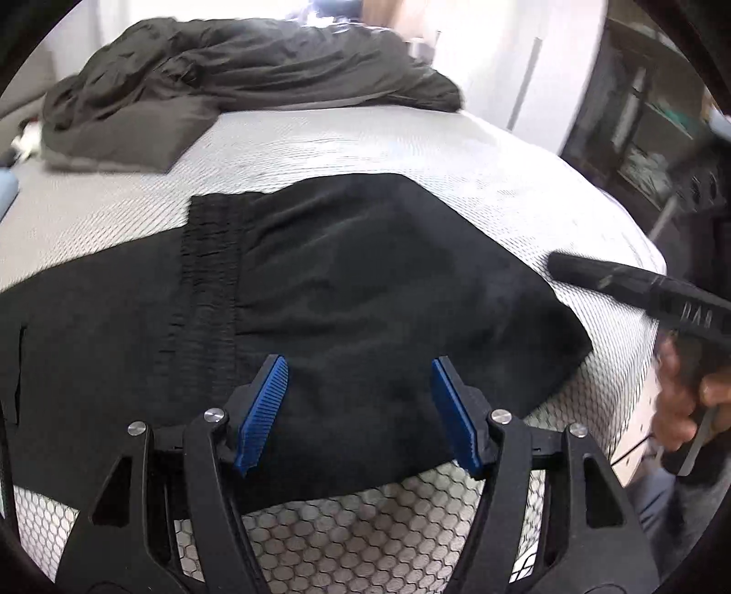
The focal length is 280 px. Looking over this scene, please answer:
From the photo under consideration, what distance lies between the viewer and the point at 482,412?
0.242 ft

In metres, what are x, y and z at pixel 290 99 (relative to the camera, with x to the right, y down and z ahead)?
(-0.219, -0.614, 0.730)

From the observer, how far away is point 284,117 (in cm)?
66.4

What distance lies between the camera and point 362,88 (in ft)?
2.784

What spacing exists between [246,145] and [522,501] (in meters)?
0.641

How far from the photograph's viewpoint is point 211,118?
0.550 meters

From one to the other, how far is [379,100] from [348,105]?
7.58 inches

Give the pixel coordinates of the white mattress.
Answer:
[411, 142]

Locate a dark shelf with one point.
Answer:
[649, 137]

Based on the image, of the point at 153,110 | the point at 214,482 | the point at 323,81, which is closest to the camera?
the point at 214,482

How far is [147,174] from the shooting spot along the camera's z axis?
0.387 metres

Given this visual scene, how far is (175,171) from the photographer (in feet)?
1.321

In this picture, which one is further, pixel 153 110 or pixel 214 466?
pixel 153 110

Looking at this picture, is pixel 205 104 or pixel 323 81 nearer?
pixel 205 104

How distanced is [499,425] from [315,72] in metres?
1.034

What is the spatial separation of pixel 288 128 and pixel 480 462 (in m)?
0.731

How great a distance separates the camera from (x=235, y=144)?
1.649 ft

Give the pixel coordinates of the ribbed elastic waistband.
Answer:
(206,274)

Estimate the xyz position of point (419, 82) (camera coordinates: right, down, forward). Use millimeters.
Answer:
(266, -920, 970)

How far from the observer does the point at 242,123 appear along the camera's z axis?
1.968 ft
